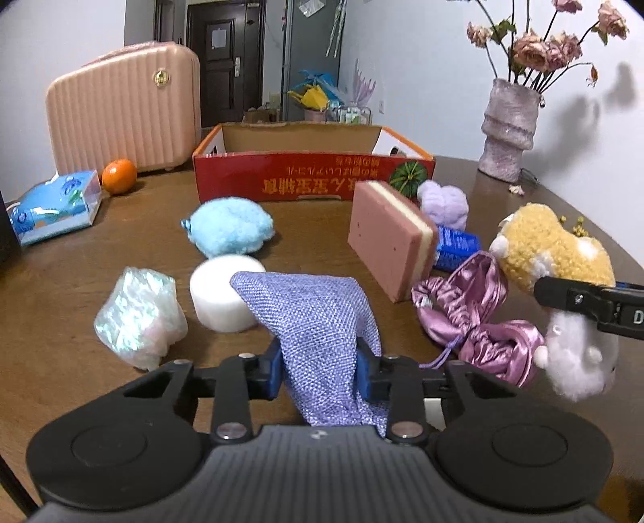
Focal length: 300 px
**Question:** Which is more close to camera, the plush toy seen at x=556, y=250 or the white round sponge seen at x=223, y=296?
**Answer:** plush toy

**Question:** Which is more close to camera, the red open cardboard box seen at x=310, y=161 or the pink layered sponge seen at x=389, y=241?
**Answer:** pink layered sponge

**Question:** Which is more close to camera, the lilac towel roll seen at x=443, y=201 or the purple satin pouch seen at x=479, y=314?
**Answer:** purple satin pouch

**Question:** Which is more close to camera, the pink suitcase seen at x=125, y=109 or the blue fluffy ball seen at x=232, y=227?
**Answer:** blue fluffy ball

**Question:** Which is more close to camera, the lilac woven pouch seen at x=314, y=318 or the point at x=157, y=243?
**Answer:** lilac woven pouch seen at x=314, y=318

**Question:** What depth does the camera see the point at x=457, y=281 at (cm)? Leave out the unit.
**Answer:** 22.7

